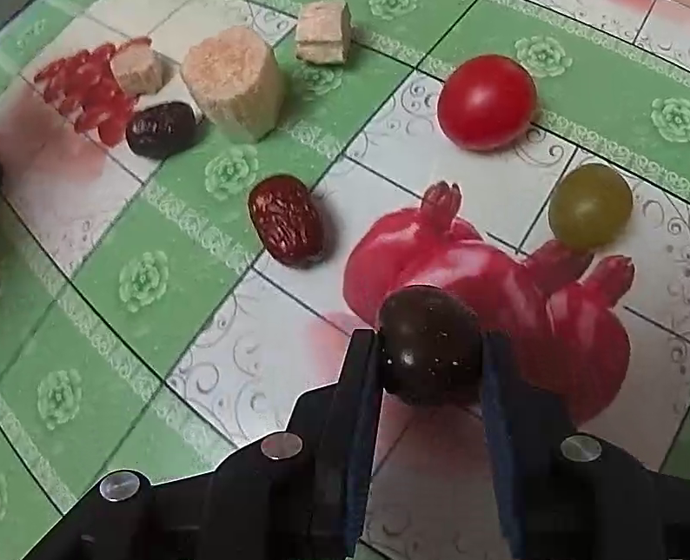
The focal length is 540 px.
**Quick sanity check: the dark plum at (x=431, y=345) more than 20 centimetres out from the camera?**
no

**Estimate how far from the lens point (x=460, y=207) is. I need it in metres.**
0.163

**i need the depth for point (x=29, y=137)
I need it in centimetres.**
21.4

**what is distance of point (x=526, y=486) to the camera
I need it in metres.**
0.075

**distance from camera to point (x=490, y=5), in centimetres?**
19.5

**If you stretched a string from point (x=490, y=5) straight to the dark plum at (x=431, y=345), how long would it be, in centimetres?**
15.7

